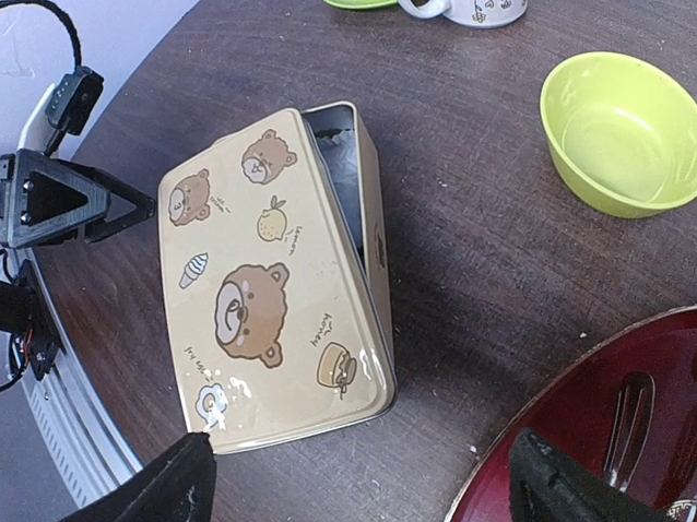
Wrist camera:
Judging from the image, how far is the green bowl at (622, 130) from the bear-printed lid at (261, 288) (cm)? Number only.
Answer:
25.2
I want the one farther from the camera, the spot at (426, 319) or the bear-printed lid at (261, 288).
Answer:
spot at (426, 319)
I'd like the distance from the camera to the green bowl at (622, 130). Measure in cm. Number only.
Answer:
19.2
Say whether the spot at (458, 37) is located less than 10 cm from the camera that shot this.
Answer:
no
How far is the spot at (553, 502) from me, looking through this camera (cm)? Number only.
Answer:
6.3
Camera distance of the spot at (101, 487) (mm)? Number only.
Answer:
253
